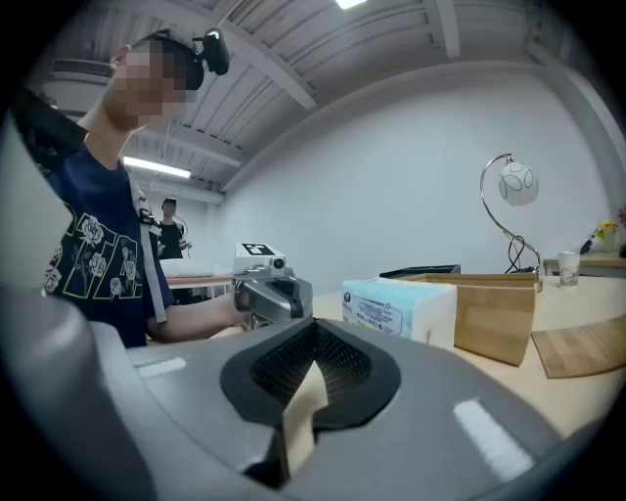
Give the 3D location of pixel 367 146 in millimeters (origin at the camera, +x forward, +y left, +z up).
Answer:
(1119, -472, 899)

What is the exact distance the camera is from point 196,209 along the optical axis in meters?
2.982

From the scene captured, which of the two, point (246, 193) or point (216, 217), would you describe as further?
point (216, 217)

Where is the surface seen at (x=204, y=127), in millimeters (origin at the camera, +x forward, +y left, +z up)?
(1635, 1735, 1911)

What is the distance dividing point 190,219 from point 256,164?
2219 millimetres

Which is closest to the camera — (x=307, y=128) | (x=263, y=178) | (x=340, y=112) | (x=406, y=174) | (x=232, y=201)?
(x=406, y=174)

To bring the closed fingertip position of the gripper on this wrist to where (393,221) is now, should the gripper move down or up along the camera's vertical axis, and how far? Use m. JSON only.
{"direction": "up", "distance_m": 0.248}

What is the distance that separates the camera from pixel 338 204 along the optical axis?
4.255ft

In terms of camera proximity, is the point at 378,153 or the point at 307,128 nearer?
the point at 378,153

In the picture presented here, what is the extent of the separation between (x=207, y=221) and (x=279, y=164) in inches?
100.34

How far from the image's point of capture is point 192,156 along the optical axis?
2156 mm

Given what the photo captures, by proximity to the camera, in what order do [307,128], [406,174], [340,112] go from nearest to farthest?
[406,174], [340,112], [307,128]

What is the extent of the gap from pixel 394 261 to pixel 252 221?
197.8 cm

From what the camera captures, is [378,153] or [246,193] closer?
[378,153]

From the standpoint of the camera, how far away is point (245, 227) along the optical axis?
2.301 m

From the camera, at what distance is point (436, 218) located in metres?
0.835

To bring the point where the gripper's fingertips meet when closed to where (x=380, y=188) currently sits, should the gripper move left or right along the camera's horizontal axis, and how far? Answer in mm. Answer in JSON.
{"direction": "right", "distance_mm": 533}

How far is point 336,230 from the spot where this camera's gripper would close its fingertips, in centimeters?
123.8

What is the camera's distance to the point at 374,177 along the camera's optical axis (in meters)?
1.099

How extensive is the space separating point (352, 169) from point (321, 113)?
3.074 ft

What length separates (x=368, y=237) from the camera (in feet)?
3.731

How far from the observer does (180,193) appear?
245.9 centimetres

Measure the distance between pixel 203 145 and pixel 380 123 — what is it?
252.2 cm

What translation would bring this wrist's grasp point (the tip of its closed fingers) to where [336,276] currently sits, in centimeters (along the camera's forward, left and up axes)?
(119.2, -21.3, -20.5)

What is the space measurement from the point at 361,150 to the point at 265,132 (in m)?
1.746

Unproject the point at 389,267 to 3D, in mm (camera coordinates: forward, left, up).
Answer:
(1034, -569, -150)

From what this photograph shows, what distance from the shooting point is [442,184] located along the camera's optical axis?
794mm
